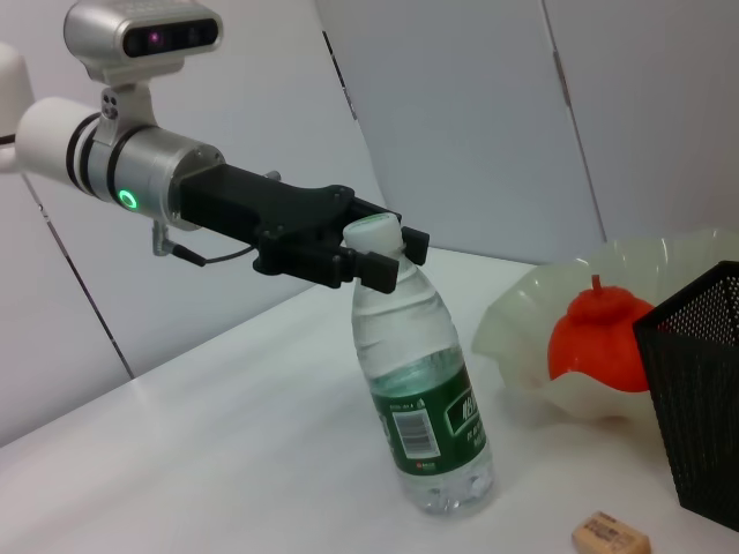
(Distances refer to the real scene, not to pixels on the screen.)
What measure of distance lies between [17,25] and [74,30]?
19.22 inches

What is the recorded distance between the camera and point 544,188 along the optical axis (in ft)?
2.24

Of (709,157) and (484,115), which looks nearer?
(709,157)

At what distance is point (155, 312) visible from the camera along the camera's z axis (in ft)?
2.91

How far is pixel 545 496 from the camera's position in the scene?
41.2 centimetres

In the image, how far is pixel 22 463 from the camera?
2.432ft

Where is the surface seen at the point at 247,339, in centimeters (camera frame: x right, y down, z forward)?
(-15.8, 7.5, 85.2)

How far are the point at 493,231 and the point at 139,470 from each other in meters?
0.44

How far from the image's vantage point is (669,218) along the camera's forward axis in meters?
0.57

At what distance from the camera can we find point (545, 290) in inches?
22.23

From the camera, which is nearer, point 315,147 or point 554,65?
point 554,65

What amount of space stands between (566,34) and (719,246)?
0.21 metres

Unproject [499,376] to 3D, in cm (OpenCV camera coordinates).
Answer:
(9.8, 7.9, 55.9)

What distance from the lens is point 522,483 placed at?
0.43 m

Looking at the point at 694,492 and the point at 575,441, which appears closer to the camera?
the point at 694,492

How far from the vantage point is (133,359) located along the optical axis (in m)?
0.89

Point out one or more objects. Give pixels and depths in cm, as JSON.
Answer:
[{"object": "bottle", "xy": [418, 382], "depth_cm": 39.5}, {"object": "orange", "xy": [601, 337], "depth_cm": 45.5}, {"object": "eraser", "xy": [612, 534], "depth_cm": 35.0}, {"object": "fruit plate", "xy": [514, 335], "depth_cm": 52.8}, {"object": "pen holder", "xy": [699, 387], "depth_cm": 31.7}]

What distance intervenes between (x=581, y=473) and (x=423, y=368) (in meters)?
0.12
